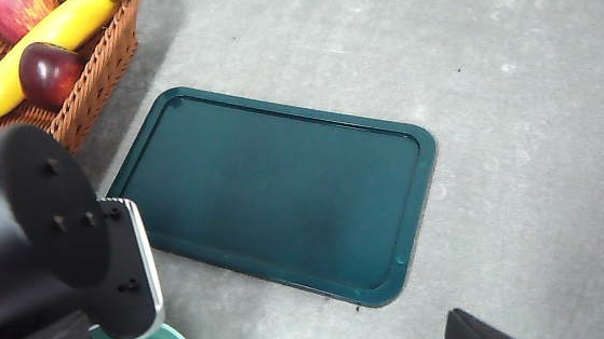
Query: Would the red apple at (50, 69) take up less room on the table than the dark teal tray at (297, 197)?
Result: yes
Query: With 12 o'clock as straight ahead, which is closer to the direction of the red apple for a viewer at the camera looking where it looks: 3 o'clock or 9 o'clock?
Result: 9 o'clock
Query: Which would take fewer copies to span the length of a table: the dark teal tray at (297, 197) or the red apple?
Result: the dark teal tray
